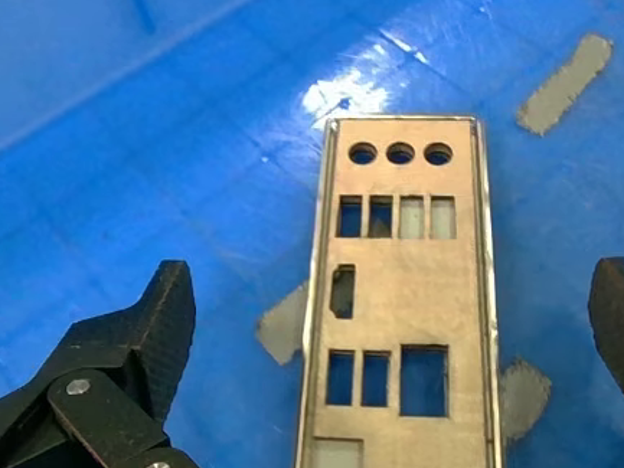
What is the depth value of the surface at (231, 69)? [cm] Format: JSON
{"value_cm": 21.1}
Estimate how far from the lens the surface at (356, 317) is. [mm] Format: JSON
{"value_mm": 155}
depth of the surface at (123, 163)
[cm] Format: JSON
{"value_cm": 19.8}
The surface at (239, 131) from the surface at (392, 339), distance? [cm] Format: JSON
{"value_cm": 8.5}
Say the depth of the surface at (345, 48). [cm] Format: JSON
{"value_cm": 21.0}
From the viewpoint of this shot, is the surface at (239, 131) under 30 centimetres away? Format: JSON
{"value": true}
